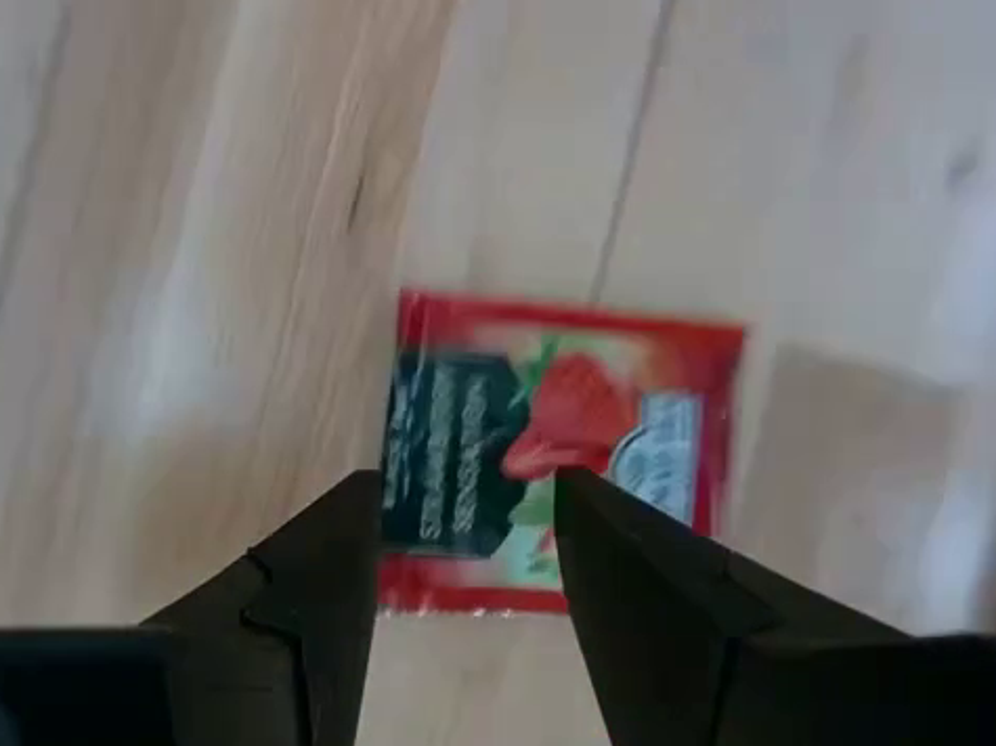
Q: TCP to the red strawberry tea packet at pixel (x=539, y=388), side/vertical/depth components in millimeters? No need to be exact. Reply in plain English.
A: 17 millimeters to the right, 6 millimeters up and 37 millimeters forward, gripper frame.
